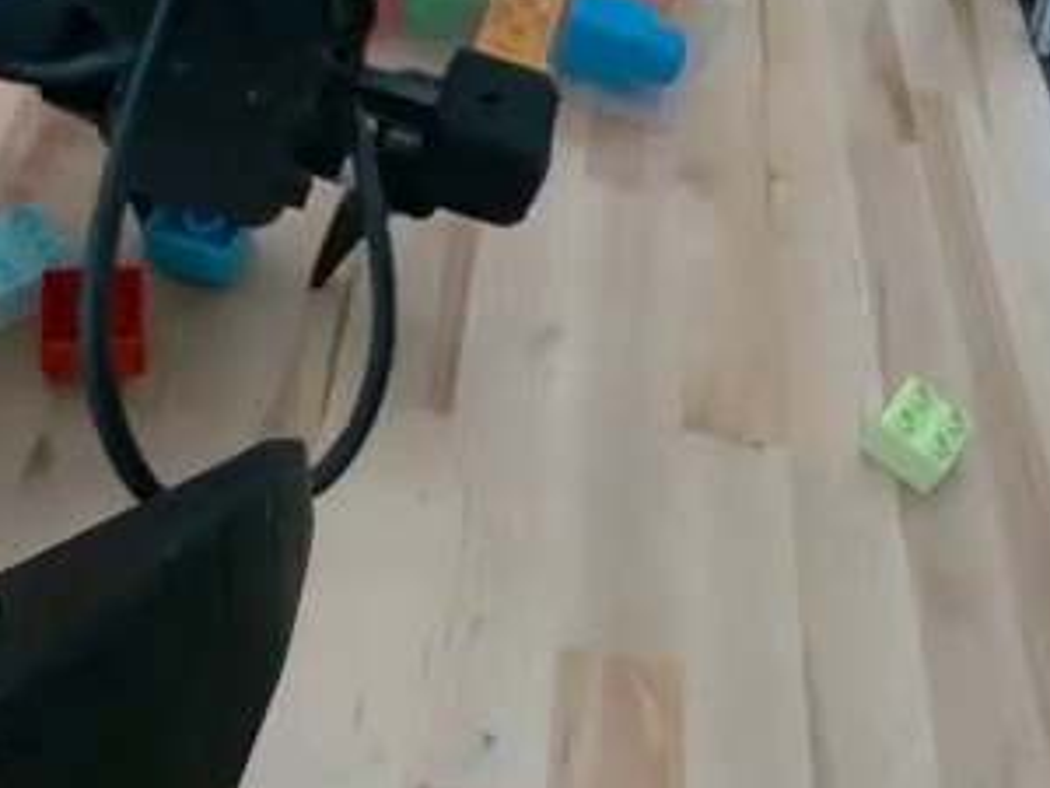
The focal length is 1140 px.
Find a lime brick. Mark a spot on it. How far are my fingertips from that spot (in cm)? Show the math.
Where the fingertips would meet: at (716, 482), depth: about 11.0 cm
Lime brick: at (918, 436), depth: about 44.3 cm
Ahead = object depth - fingertip depth = 44.3 - 11.0 = 33.3 cm
Right of the fingertips: about 11.0 cm
Down from the fingertips: about 4.0 cm
Straight-line distance = sqrt(ahead^2 + right^2 + down^2) = sqrt(33.3^2 + 11.0^2 + 4.0^2) = 35.3 cm
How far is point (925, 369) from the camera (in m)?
0.49
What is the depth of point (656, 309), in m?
0.47
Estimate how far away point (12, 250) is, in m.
0.38
